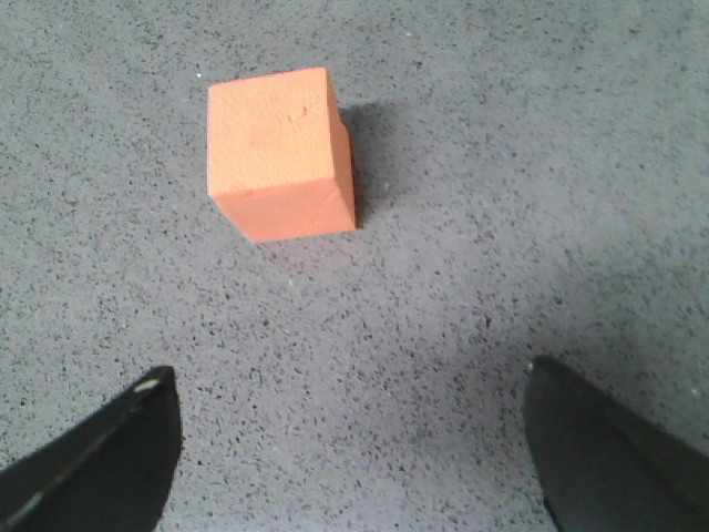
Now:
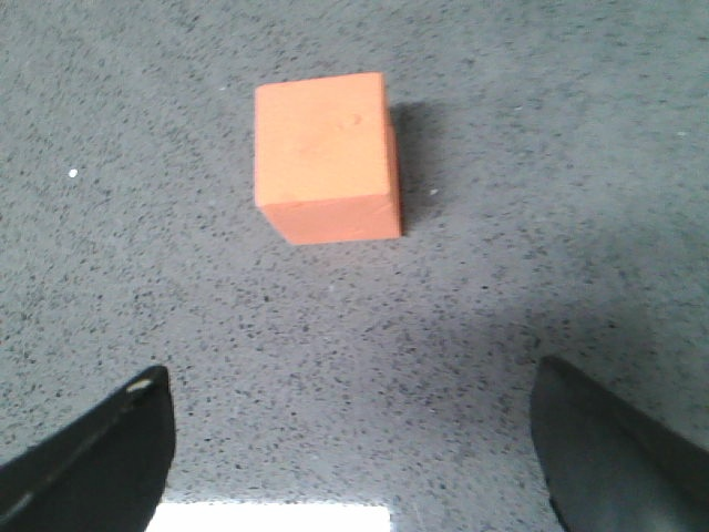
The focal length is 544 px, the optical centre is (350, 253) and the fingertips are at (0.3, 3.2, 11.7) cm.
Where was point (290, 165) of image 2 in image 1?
[241, 156]
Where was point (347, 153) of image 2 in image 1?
[294, 142]
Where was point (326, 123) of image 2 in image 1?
[274, 116]
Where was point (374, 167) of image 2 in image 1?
[321, 154]
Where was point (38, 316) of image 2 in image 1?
[4, 326]
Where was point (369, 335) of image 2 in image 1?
[328, 325]
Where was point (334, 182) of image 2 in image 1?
[282, 169]
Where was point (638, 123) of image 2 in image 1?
[576, 111]
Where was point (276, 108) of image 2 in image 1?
[227, 104]
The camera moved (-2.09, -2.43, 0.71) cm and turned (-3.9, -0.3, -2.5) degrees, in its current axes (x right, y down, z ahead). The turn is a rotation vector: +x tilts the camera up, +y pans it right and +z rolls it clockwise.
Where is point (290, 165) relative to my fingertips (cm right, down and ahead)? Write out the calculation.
Match in image 1: (241, 156)
Lens distortion: small
Without the rotation = (241, 156) rotated by (3.9, 0.3, 2.5) degrees = (248, 113)
Disparity in y = 113 − 165 = -52 px
Pixels from centre = 113 − 253 = -140 px
Depth = (focal length × move down − pixels from centre × move ahead) ÷ disparity = (544 × (-2.43) − (-140) × 0.71) ÷ (-52) = (-1321.92 − (-99.4)) ÷ (-52) = -1222.52 ÷ (-52) = 23.5 cm
Right of the camera = (x − centre x) × depth ÷ focal length = (290 − 350) × 23.5 ÷ 544 = -2.6 cm
Down from the camera = (y − centre y) × depth ÷ focal length = (165 − 253) × 23.5 ÷ 544 = -3.8 cm
From the fingertips = (right, down, depth) − fingertips = (-2.6, -3.8, 23.5) − (0.3, 3.2, 11.7) = (-2.9, -7.0, 11.8) cm
Between the fingers? no
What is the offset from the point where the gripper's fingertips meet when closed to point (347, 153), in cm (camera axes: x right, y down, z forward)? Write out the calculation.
Match in image 1: (294, 142)
Lens distortion: small
Without the rotation = (294, 142) rotated by (3.9, 0.3, 2.5) degrees = (302, 101)
Disparity in y = 101 − 153 = -52 px
Pixels from centre = 101 − 253 = -152 px
Depth = (focal length × move down − pixels from centre × move ahead) ÷ disparity = (544 × (-2.43) − (-152) × 0.71) ÷ (-52) = (-1321.92 − (-107.92)) ÷ (-52) = -1214 ÷ (-52) = 23.3 cm
Right of the camera = (x − centre x) × depth ÷ focal length = (347 − 350) × 23.3 ÷ 544 = -0.1 cm
Down from the camera = (y − centre y) × depth ÷ focal length = (153 − 253) × 23.3 ÷ 544 = -4.3 cm
From the fingertips = (right, down, depth) − fingertips = (-0.1, -4.3, 23.3) − (0.3, 3.2, 11.7) = (-0.4, -7.5, 11.6) cm
Between the fingers? no
